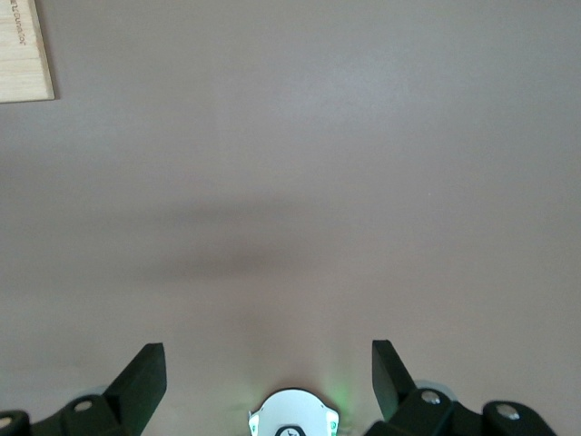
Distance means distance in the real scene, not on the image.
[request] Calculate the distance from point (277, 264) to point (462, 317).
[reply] Approximately 374 mm.
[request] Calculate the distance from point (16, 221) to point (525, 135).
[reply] Approximately 931 mm.
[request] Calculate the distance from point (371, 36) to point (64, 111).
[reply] Approximately 539 mm.
